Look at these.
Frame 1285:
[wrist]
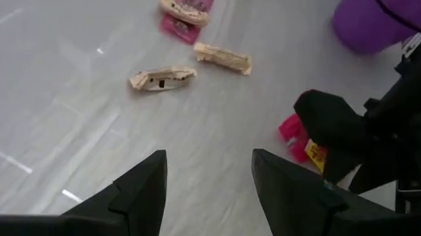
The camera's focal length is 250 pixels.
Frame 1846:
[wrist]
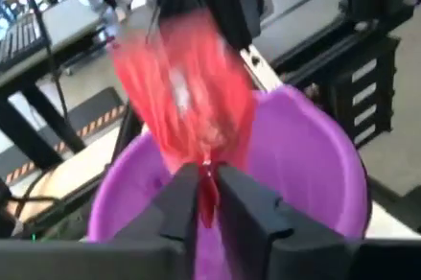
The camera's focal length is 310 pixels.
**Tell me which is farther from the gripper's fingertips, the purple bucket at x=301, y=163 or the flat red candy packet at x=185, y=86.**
The purple bucket

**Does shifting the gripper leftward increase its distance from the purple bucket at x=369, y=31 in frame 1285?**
Yes

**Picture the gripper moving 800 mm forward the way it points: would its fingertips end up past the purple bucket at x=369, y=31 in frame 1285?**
Yes

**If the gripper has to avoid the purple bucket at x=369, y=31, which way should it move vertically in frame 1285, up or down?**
Down

